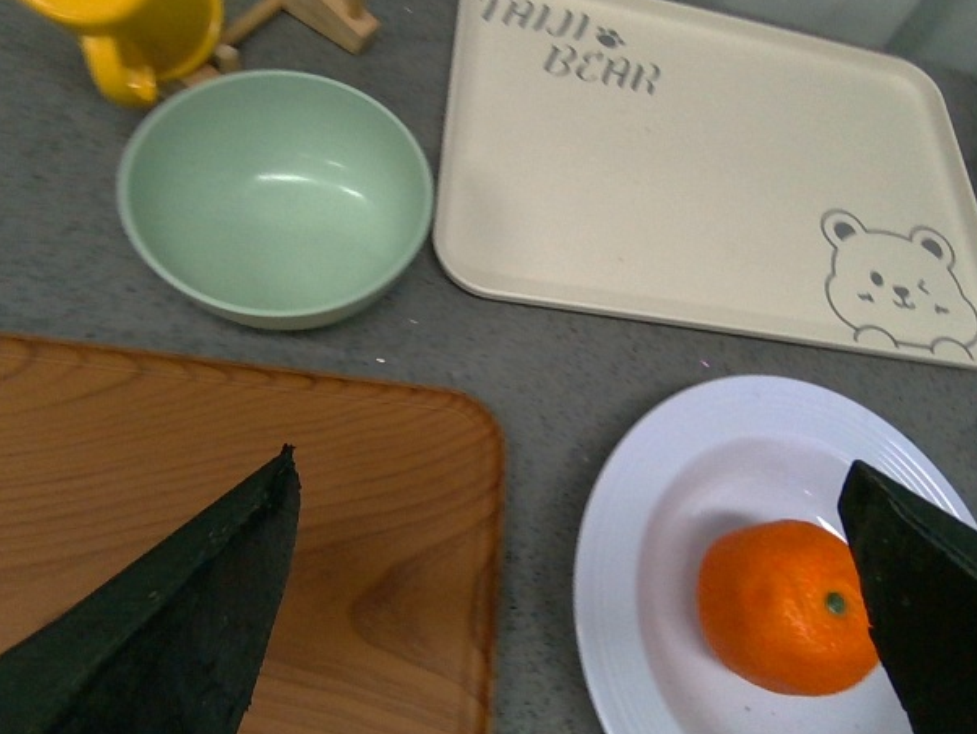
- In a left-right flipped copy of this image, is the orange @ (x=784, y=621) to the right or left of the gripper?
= left
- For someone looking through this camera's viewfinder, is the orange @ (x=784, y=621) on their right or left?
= right
